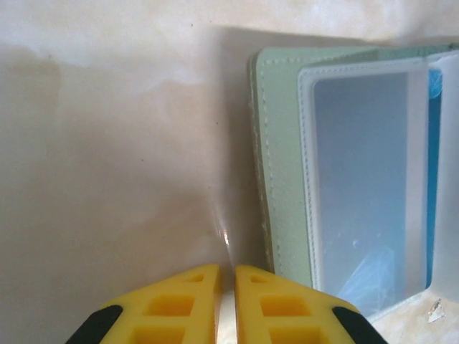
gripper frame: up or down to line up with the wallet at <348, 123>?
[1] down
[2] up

[2] up

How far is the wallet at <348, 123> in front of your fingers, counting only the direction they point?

17 mm

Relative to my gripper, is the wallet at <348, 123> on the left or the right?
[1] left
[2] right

[2] right

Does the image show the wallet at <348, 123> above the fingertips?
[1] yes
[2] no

[1] yes

